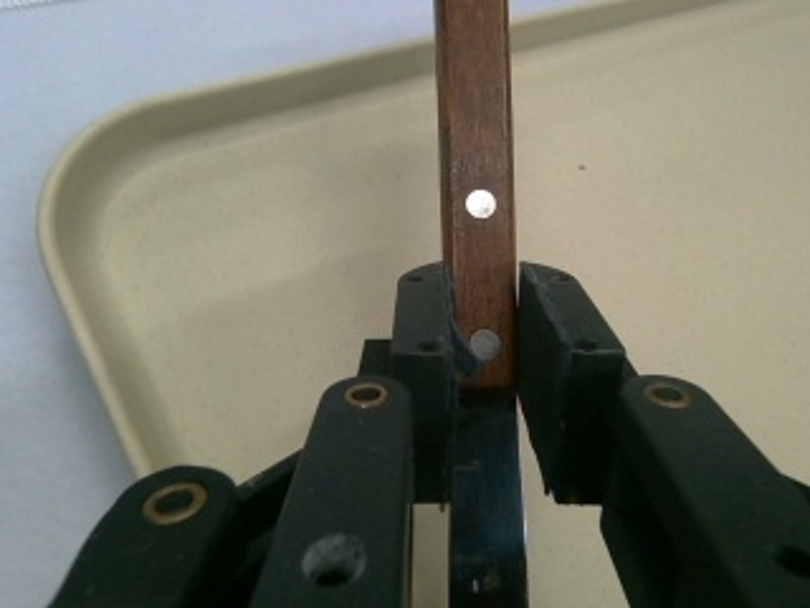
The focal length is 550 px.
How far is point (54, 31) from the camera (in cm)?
14.5
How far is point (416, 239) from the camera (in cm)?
14.9
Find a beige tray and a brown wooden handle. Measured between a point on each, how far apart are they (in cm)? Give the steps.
Beige tray: pixel (742, 127), depth ≈ 21.2 cm
Brown wooden handle: pixel (489, 178), depth ≈ 10.2 cm
Gap across the image ≈ 12.0 cm
Depth gap = 21.2 - 10.2 = 11.0 cm
Total distance = √(gap across the image² + depth gap²) = √(12.0² + 11.0²) = 16.3 cm
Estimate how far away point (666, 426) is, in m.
0.067
